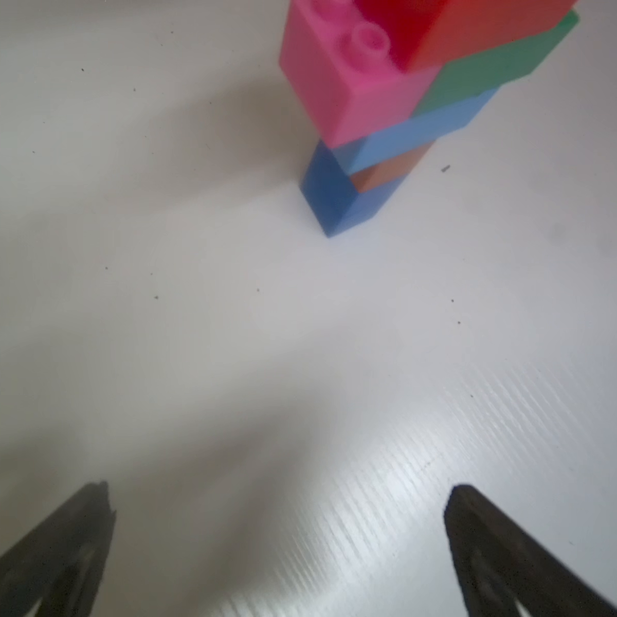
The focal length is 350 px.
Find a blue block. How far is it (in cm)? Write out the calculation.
Position in the image: (426, 127)
Opposite edges: (338, 163), (486, 102)
Size in pixels = sqrt((486 - 338)^2 + (163 - 102)^2) = 160 px
True size: about 5.6 cm
Depth = focal length * true size / size in pixels = 350 * 5.6 / 160 = 12.2 cm
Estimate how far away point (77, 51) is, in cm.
17.6
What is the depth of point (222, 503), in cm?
13.5
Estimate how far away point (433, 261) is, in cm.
18.4
